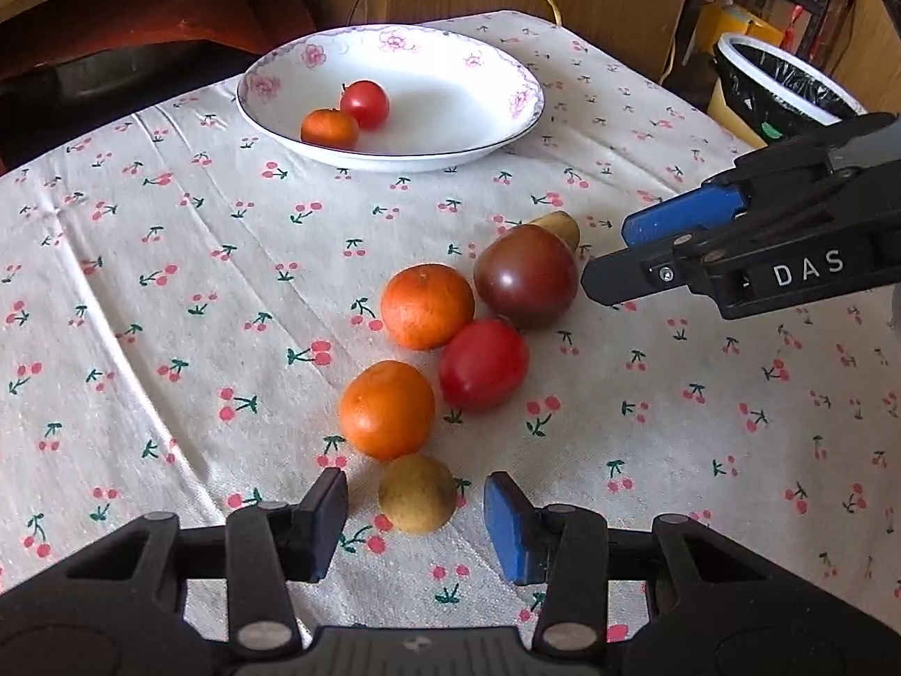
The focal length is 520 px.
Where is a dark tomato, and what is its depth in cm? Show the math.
Position in the image: (525, 286)
Opposite edges: (493, 242), (564, 313)
Span in pixels = √((564 − 493)² + (313 − 242)²) = 100 px
True span ≈ 3.9 cm
Depth = focal length × true span / span in pixels = 520 × 3.9 / 100 = 20.3 cm
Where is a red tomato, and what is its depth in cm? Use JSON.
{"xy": [365, 104], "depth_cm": 26.1}
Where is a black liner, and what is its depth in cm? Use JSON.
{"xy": [750, 98], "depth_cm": 46.3}
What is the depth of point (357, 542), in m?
0.154
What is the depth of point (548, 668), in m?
0.054
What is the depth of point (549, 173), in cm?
27.3
